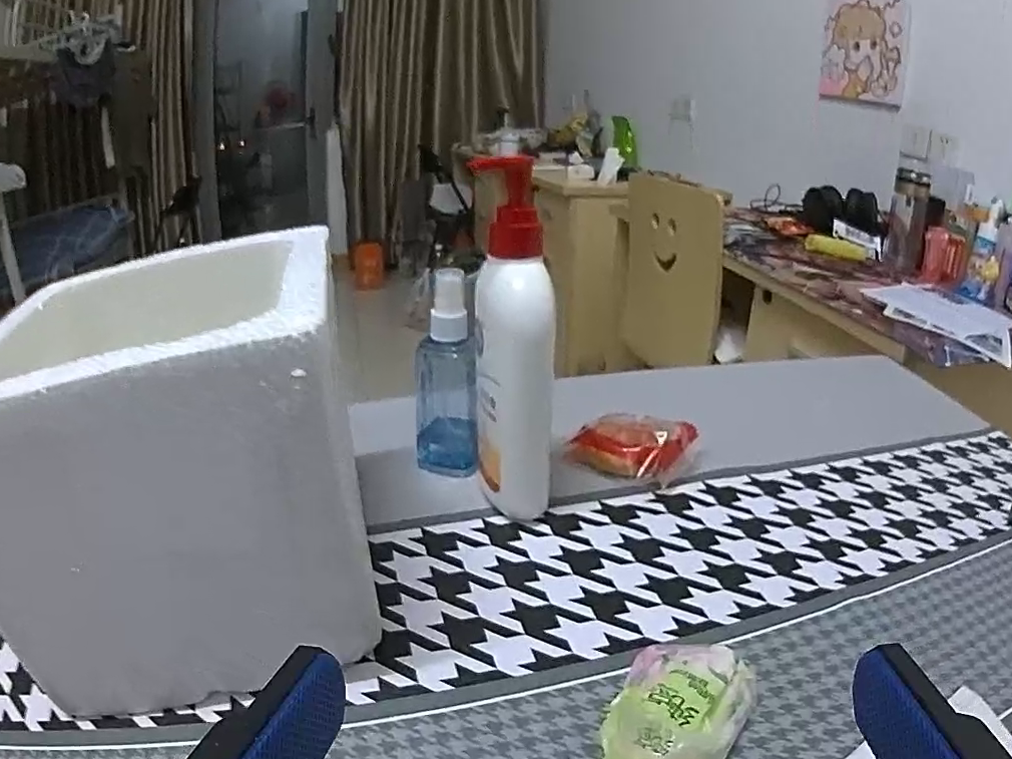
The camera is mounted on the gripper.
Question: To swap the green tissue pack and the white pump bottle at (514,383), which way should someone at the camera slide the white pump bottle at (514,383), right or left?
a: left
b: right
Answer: b

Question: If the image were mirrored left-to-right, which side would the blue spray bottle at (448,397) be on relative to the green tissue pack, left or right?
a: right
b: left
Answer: a

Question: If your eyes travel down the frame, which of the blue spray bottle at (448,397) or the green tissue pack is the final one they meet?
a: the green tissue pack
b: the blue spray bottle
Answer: a

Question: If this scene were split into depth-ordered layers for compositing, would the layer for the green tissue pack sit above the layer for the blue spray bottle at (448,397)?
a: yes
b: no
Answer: a

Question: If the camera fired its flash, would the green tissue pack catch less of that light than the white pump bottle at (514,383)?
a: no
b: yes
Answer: a

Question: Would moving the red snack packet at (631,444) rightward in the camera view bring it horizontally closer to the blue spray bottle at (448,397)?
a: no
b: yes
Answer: a

